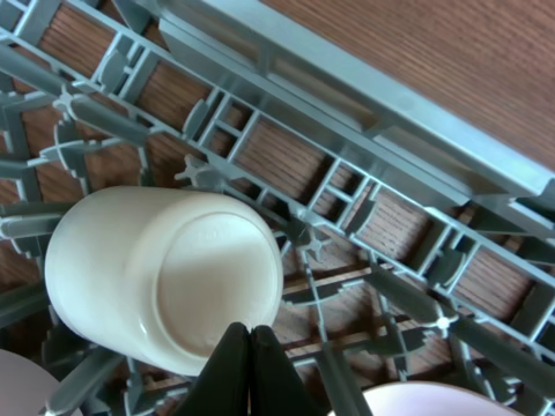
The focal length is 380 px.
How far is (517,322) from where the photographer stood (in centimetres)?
22.4

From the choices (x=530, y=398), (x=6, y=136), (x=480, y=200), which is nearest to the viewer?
(x=480, y=200)

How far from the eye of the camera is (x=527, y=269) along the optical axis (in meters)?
0.215

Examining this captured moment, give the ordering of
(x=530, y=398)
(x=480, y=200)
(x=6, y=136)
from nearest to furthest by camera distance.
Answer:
(x=480, y=200) < (x=6, y=136) < (x=530, y=398)

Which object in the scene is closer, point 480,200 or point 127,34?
point 480,200

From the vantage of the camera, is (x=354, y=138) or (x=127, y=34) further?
(x=127, y=34)

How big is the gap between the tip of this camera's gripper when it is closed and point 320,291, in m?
0.127

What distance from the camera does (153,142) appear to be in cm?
21.6

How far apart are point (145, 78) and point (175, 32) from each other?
0.060 meters

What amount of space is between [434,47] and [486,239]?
0.118m

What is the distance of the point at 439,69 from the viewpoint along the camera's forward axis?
23.5 centimetres

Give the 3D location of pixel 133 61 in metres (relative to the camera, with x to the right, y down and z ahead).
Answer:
(-0.083, -0.084, 0.210)

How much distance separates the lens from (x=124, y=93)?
0.681ft

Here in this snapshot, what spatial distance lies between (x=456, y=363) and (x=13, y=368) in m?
0.237

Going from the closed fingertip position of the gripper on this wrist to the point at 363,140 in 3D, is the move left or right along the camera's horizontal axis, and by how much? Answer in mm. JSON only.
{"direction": "right", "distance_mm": 46}

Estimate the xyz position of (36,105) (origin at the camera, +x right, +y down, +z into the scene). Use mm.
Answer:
(-143, -61, 212)

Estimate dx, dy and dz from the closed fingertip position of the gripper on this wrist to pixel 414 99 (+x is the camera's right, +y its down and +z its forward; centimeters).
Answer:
(5.4, -7.1, 3.7)

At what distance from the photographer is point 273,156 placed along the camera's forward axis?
0.727ft

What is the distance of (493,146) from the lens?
134mm

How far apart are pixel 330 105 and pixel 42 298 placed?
18.3cm

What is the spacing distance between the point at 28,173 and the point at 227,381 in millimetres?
200

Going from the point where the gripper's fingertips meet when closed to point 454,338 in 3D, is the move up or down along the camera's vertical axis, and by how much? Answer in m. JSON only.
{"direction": "down", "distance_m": 0.041}

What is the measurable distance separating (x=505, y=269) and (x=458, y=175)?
0.096 m

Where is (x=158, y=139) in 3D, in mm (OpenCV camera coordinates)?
(-70, -40, 217)

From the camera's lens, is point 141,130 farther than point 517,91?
No

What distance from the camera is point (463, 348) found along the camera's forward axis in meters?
0.222

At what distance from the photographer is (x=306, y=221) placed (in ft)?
0.704
